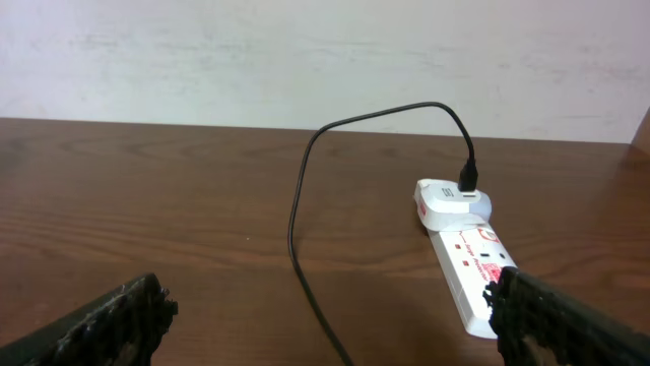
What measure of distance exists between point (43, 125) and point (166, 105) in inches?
9.55

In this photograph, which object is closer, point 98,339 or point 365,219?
point 98,339

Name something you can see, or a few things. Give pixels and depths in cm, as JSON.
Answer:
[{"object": "pale wall", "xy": [304, 51], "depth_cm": 54.0}, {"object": "charger", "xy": [453, 206], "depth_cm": 32.5}]

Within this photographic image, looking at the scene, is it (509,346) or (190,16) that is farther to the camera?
(190,16)

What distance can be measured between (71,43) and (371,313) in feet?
2.05

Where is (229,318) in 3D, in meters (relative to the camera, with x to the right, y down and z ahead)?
(-0.077, 0.114, 0.273)

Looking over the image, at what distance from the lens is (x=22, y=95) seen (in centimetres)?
58.5

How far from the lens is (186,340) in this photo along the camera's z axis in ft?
0.84

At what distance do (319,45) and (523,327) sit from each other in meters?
0.53

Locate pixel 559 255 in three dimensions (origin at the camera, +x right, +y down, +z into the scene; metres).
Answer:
(0.249, 0.078, 0.343)

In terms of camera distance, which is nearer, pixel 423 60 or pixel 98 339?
pixel 98 339

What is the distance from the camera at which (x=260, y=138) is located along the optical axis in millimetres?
576

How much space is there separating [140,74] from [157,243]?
1.165 feet

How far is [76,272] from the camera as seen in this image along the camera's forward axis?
31.3 centimetres

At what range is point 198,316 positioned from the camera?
10.77 inches

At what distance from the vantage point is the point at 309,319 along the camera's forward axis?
272 mm

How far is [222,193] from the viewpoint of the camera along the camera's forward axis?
429 millimetres

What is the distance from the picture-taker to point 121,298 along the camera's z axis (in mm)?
76
